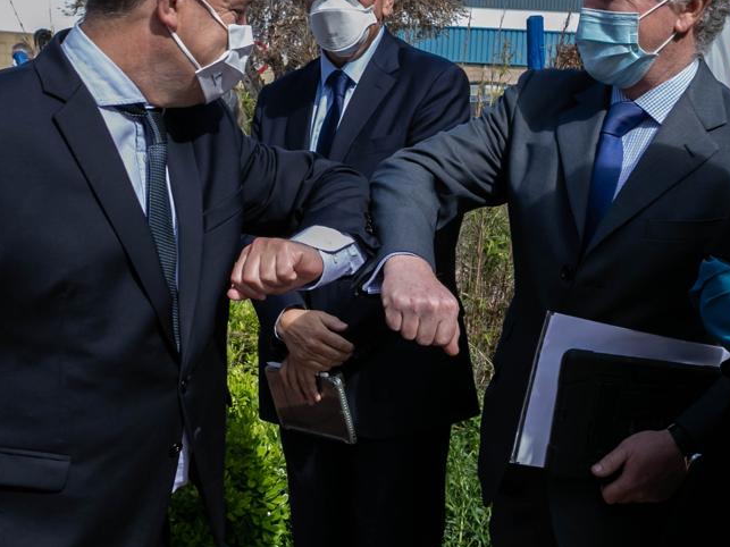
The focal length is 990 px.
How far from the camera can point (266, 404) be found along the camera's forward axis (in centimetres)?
330

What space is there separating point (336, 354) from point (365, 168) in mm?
615

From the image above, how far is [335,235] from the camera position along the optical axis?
2.32 meters

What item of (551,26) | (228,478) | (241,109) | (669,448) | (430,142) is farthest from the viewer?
(551,26)

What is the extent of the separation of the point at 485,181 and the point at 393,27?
11.5 m

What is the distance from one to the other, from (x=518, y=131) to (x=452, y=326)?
62 cm

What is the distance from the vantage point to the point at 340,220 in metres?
2.38

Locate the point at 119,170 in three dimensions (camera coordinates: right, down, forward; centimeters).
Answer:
(-46, -20, 193)

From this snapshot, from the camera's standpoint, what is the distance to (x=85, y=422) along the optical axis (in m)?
1.93

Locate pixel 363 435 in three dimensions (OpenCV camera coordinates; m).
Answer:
(0.00, 0.46, 2.87)

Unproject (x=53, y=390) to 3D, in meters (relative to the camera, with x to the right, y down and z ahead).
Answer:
(-0.56, 0.21, 1.89)

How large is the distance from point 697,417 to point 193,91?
124 centimetres

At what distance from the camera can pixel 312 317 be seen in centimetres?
276

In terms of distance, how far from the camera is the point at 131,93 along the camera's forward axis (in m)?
2.04

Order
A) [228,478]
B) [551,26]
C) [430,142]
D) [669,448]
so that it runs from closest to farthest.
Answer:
[669,448]
[430,142]
[228,478]
[551,26]

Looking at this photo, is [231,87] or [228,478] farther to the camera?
[228,478]

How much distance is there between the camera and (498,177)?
243 cm

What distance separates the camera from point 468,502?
4.05 m

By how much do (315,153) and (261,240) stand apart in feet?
2.66

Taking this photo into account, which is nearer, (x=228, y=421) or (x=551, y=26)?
(x=228, y=421)

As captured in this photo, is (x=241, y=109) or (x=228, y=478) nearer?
(x=228, y=478)

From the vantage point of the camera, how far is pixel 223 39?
2076 mm

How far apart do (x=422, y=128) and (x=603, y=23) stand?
941 mm
